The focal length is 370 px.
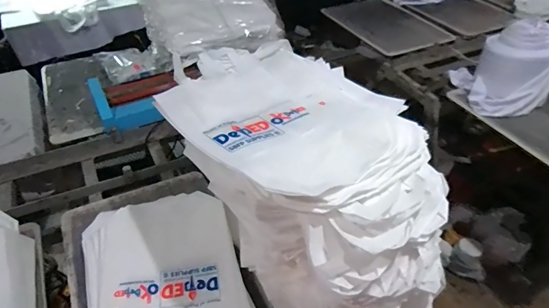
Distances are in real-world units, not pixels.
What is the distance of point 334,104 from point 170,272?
1.722 feet

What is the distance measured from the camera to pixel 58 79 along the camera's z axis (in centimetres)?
146.7

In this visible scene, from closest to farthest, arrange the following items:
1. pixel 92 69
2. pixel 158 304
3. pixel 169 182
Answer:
1. pixel 158 304
2. pixel 169 182
3. pixel 92 69

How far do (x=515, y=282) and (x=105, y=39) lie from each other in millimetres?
2492

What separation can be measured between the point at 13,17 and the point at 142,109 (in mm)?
1180

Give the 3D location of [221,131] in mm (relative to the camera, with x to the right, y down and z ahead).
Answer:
(-106, -43, 726)

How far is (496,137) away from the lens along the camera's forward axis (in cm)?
234.9

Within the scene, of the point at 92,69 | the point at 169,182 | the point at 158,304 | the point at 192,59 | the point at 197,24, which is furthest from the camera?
the point at 92,69

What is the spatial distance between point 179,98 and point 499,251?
66.57 inches

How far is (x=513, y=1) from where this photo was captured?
2.141 m

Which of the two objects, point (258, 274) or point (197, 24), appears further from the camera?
point (197, 24)

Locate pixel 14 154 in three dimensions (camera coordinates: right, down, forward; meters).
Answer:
(-0.815, -0.001, 1.093)

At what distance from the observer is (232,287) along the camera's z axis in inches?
30.67

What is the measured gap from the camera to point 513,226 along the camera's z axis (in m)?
1.865

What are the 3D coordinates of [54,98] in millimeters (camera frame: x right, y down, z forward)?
(-845, -213, 1362)

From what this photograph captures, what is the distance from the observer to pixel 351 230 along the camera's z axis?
1.965 feet

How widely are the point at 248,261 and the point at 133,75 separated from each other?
0.904 meters

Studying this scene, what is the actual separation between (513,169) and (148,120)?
1.757 metres

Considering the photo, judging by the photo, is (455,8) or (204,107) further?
(455,8)

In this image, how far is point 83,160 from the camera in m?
1.143

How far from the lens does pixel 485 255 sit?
1813mm

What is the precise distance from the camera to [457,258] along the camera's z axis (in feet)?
5.854

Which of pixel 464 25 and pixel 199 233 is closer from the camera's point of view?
pixel 199 233
